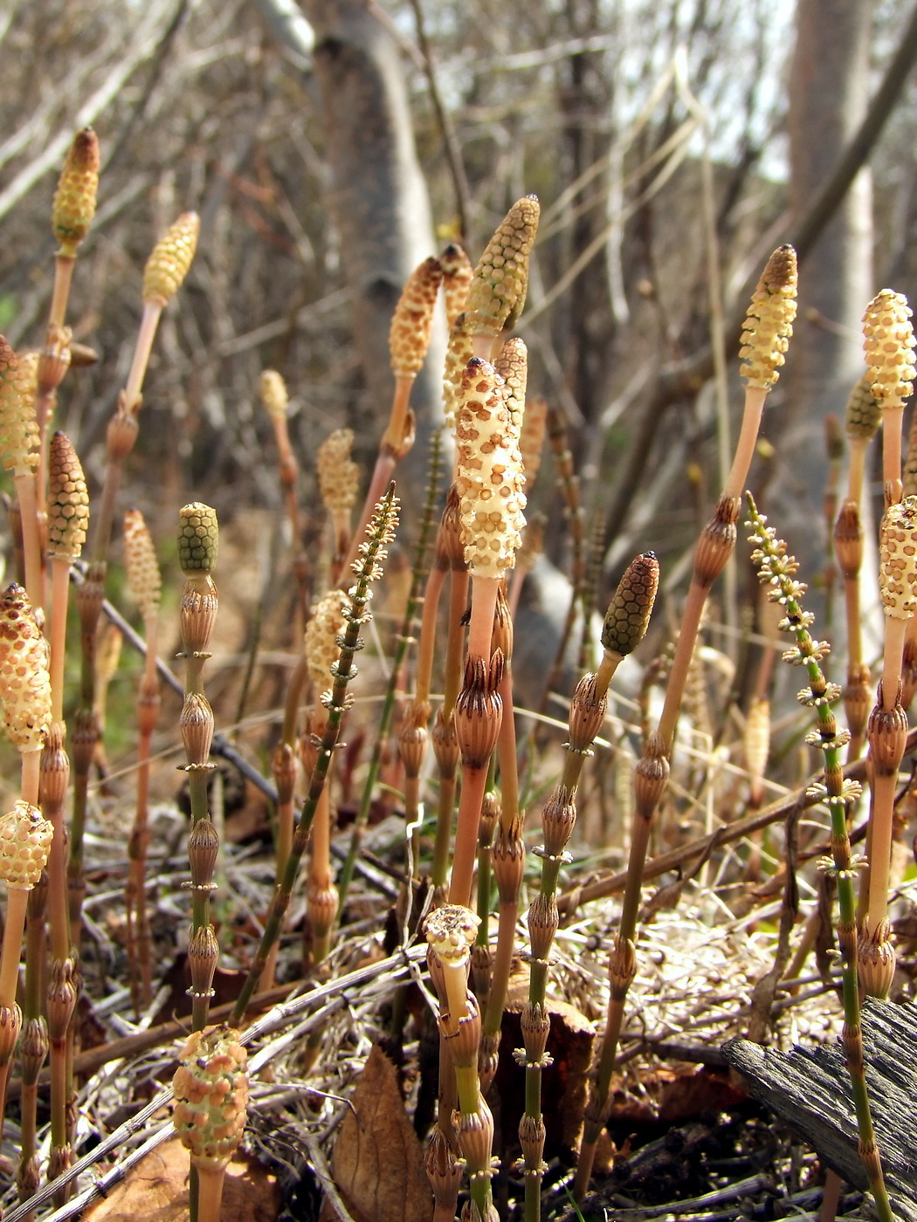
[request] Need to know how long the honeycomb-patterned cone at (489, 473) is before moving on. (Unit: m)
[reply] 0.031
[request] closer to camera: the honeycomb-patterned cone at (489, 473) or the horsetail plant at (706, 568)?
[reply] honeycomb-patterned cone
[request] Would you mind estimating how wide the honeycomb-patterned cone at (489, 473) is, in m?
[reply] 0.009
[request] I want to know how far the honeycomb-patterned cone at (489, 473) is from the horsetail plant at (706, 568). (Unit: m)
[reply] 0.066
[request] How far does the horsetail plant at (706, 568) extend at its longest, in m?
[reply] 0.167
